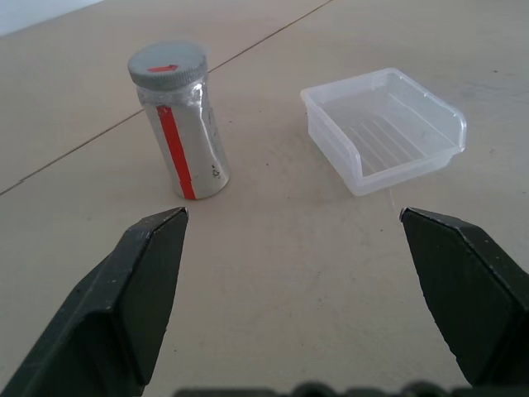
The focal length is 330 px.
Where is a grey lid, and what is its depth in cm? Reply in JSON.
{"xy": [166, 65], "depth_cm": 19.2}
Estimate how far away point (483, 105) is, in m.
0.303
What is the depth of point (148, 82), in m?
0.189
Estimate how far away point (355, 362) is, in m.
0.163
